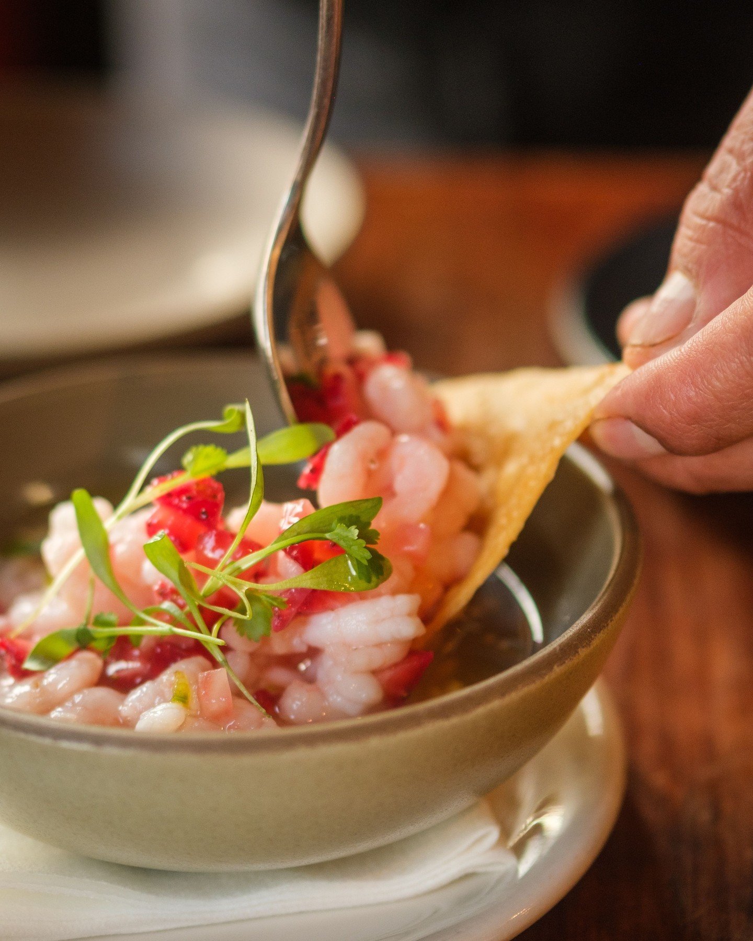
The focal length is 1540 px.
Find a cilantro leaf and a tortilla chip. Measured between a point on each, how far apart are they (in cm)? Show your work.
Cilantro leaf: at (342, 575), depth ≈ 25.9 cm
Tortilla chip: at (516, 448), depth ≈ 30.6 cm
Gap in the image plane ≈ 4.0 cm
Depth gap = 30.6 - 25.9 = 4.7 cm
Straight-line distance = sqrt(gap in the image plane^2 + depth gap^2) = sqrt(4.0^2 + 4.7^2) = 6.2 cm
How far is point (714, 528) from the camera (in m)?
0.371
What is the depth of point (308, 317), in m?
0.311
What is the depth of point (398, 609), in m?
0.260
